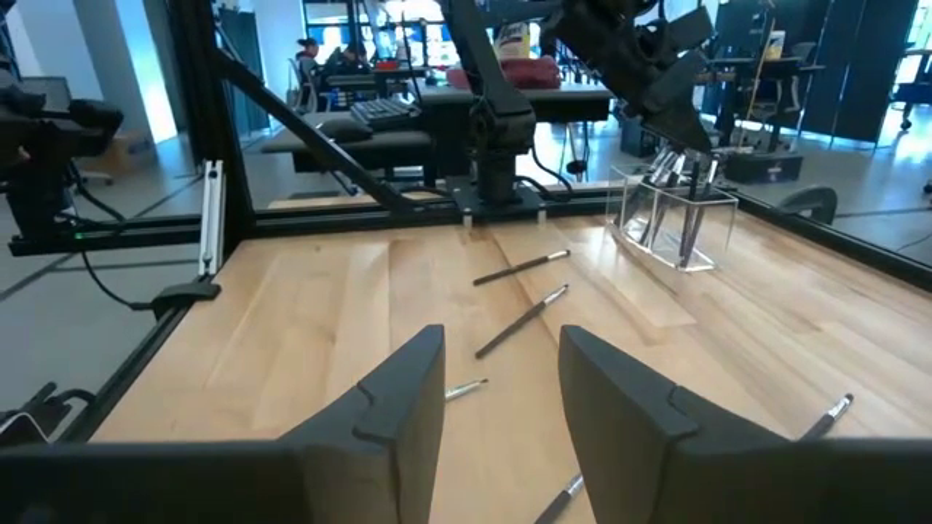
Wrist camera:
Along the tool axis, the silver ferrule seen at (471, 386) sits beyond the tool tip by 8 inches.
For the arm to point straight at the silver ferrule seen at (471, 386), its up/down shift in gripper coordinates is 6 inches down.
